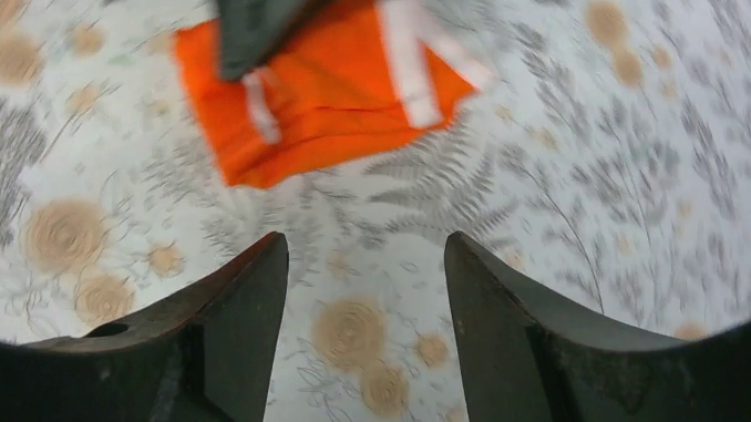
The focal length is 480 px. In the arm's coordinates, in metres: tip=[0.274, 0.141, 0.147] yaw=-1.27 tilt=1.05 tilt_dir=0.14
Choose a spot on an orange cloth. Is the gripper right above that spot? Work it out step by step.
Orange cloth: pixel (329, 89)
Going straight down, the gripper lands at: (302, 251)
Offset right in the picture ≈ 0.013 m
Offset up in the picture ≈ 0.098 m
Picture right, in the arm's axes = (cos(yaw), sin(yaw)) = (cos(-1.27), sin(-1.27)) = (0.296, -0.955)
Picture up, in the arm's axes = (-sin(yaw), cos(yaw)) = (0.955, 0.296)
Move = offset right × picture right + offset up × picture up = 0.013 × (0.296, -0.955) + 0.098 × (0.955, 0.296) = (0.097, 0.017) m
New position = tip + move = (0.274, 0.141) + (0.097, 0.017) = (0.371, 0.158) m
Distance to move = √(0.097² + 0.017²) = 0.098 m
Lined up (within 0.02 m)? 0.098 ≥ 0.02, so no
